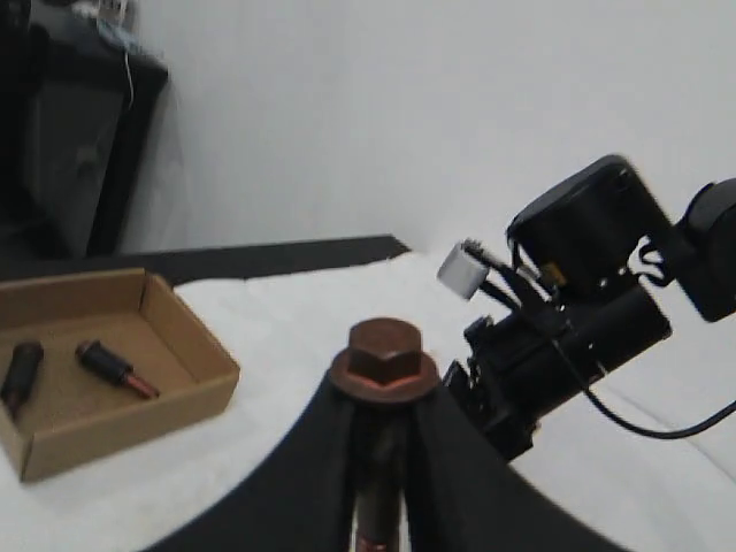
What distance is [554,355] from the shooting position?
13.06 inches

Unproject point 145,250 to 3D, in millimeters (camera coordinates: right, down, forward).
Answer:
(-546, -3, 1393)

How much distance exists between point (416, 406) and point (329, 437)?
0.71 inches

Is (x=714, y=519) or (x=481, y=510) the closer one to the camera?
(x=481, y=510)

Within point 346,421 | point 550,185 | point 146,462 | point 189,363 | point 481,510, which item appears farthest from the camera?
point 550,185

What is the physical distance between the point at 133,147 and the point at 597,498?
1203mm

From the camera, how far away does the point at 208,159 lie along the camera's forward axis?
1.187 meters

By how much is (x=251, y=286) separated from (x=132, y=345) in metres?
0.178

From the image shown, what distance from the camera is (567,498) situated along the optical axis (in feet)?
1.739

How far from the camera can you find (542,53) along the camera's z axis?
0.697 m

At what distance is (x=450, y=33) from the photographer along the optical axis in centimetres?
78.0

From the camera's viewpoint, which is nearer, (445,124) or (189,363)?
(189,363)

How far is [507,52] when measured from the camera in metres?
0.728

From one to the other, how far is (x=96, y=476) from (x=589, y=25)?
25.83 inches

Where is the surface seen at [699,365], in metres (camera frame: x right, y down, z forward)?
(0.384, 0.132, 0.665)

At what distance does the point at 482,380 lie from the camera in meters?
0.341

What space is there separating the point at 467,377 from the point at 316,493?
29.1 centimetres

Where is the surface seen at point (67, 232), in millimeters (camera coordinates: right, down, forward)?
(-833, -51, 1582)

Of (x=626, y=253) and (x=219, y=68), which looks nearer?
(x=626, y=253)

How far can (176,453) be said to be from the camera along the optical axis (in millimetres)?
415

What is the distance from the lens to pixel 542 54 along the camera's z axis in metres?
0.697

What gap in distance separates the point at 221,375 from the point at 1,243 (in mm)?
1435

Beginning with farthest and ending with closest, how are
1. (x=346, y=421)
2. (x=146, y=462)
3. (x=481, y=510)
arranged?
(x=146, y=462) > (x=346, y=421) > (x=481, y=510)
